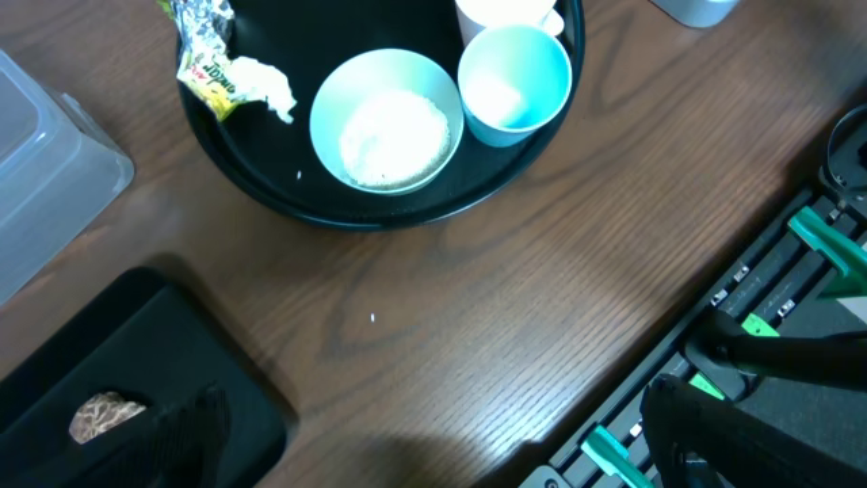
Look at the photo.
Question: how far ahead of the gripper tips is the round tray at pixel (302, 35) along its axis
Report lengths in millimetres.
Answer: about 380 millimetres

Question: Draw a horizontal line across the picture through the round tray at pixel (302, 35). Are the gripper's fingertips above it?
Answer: no

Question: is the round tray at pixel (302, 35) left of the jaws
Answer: yes

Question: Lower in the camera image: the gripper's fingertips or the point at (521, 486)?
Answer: the point at (521, 486)

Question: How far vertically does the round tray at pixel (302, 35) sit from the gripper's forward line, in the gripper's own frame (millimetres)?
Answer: up by 67 millimetres

